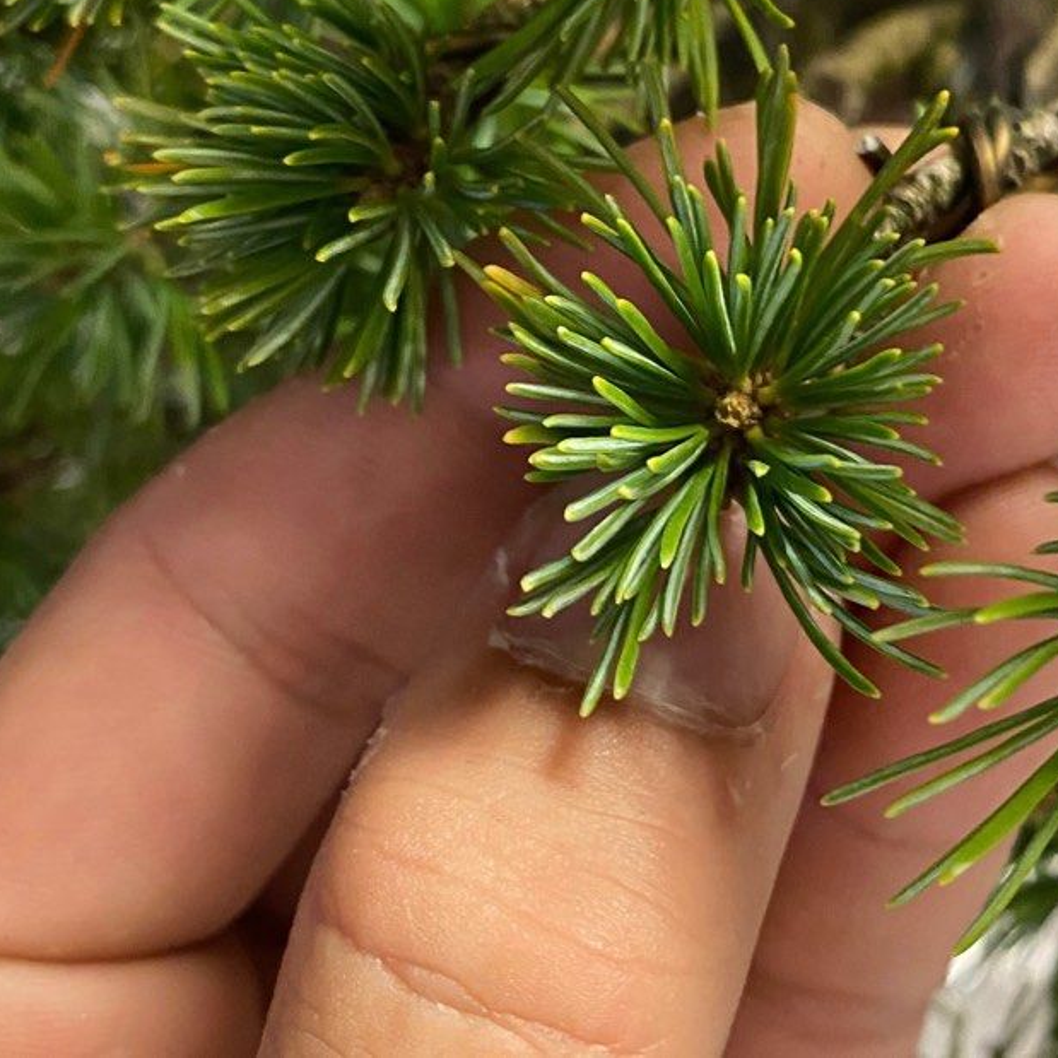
> how far is the dense needle rosette at (732, 402) from the surface at (41, 195) in real life
I need it in inches. Tell me briefly.
Straight line: 2.1 in.
> How far from the camera would you say the dense needle rosette at (732, 402) is? I need it in inches. Tell me briefly.
3.7 in from the camera.
> Which of the two, the surface at (452, 214) or the surface at (141, 265), is further from the camera? Tell me briefly.
Looks like the surface at (141, 265).
> Identify whichever of the surface at (41, 195) and the surface at (436, 197) lies farther from the camera. Tell me briefly.
It would be the surface at (41, 195).
